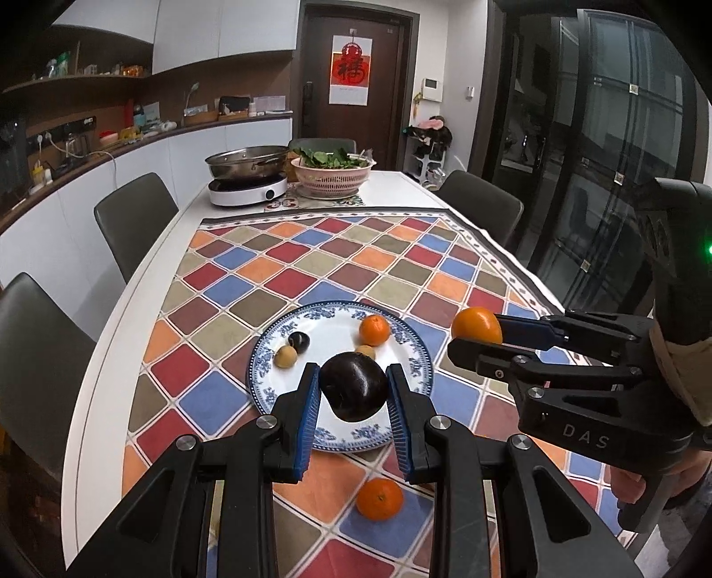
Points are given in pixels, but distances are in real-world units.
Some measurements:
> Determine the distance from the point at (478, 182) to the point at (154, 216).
approximately 1.082 meters
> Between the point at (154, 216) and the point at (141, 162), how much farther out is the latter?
approximately 0.309 meters
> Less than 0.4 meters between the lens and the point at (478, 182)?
no
